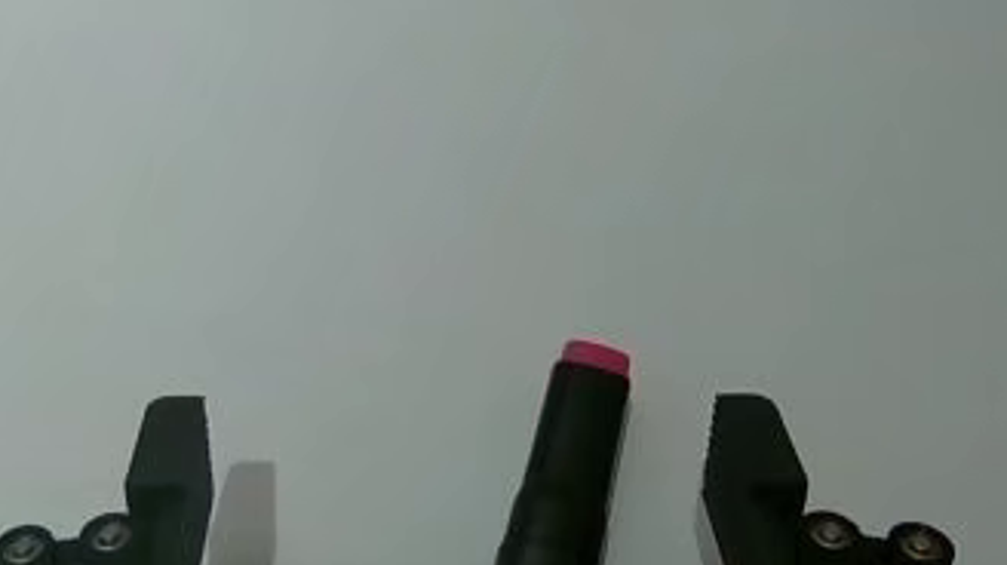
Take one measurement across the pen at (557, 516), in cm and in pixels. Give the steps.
Actual size: about 1.5 cm
Opposite edges: (513, 506), (605, 527)
Size in pixels = sqrt((605 - 513)^2 + (527 - 506)^2) = 94 px
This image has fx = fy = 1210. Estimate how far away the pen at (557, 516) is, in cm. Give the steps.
Distance = focal length * actual size / size in pixels = 1210 * 1.5 / 94 = 19.3 cm
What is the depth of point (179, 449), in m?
0.161
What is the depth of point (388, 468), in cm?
21.0
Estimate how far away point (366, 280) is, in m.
0.231
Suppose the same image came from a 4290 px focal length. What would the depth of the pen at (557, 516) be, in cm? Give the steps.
Distance = focal length * actual size / size in pixels = 4290 * 1.5 / 94 = 68.5 cm
